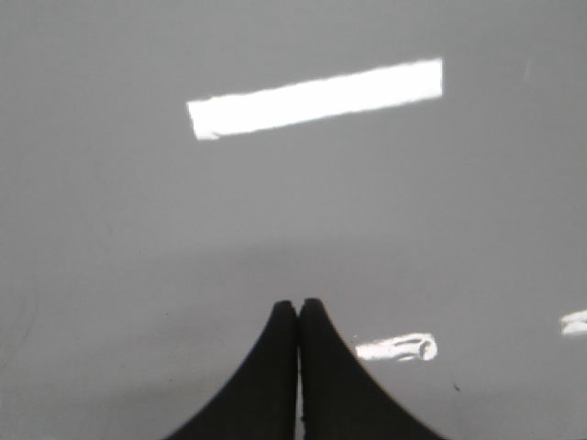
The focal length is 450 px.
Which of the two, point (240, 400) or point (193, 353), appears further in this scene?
point (193, 353)

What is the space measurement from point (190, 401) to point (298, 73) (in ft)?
0.525

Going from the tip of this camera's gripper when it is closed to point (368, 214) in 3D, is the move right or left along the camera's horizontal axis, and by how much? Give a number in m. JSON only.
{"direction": "right", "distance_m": 0.032}

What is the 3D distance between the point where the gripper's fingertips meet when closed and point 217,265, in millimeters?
94

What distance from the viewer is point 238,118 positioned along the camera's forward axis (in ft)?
0.725

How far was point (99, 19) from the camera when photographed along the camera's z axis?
0.234 metres

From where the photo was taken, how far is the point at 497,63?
22.4 cm

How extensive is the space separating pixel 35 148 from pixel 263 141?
11.0cm

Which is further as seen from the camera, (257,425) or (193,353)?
(193,353)

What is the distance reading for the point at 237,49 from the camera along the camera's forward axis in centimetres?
22.9

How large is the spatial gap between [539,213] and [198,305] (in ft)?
0.523

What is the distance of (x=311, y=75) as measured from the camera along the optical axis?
0.225 m

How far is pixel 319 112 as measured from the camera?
22.1 cm

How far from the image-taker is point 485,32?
22.8cm

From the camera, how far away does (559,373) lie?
18.9 cm

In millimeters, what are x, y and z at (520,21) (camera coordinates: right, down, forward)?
(113, -95, 228)

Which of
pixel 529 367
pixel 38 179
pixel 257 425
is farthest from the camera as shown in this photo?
pixel 38 179

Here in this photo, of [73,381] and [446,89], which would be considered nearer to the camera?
[73,381]

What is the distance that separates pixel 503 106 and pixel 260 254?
137 mm

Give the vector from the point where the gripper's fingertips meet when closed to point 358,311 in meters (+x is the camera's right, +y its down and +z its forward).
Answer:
(0.026, 0.013, 0.081)

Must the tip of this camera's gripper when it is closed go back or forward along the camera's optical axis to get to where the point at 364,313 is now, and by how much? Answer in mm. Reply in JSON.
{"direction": "forward", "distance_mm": 81}

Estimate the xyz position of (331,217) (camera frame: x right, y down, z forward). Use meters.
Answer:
(0.016, 0.003, 0.208)

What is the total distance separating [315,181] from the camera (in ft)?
0.697

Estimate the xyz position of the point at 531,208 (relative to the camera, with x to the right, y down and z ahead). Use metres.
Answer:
(0.107, -0.001, 0.206)

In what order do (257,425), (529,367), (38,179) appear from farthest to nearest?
1. (38,179)
2. (529,367)
3. (257,425)

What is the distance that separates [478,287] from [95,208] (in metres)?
0.177

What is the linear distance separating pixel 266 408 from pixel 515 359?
0.159 meters
